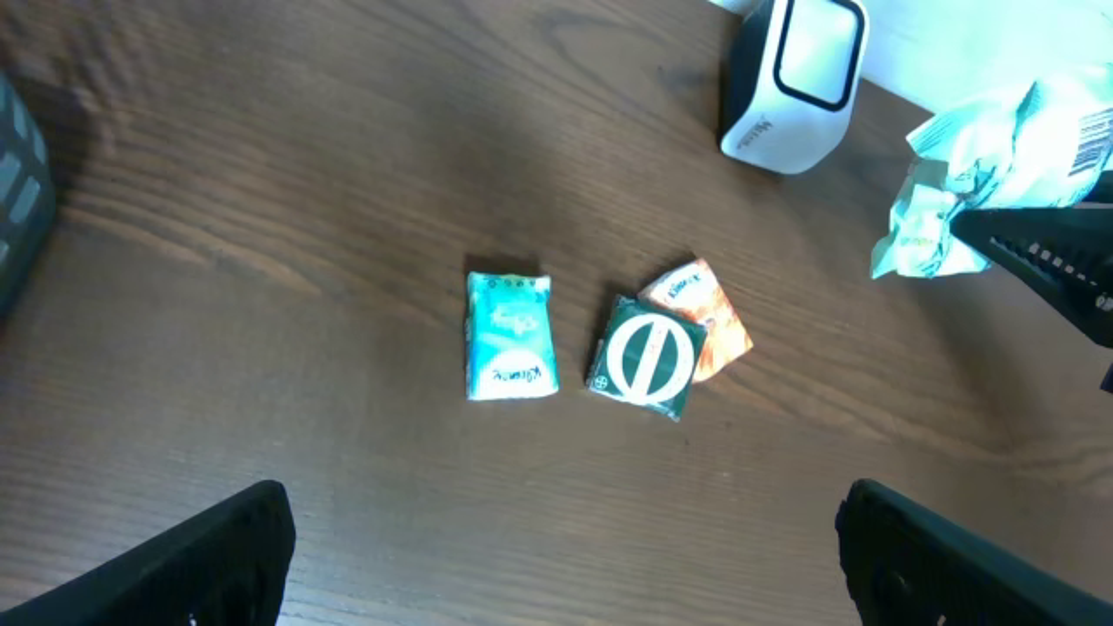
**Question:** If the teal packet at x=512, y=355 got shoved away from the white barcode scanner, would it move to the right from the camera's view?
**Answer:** no

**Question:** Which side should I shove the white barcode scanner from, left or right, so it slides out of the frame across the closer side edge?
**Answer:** left

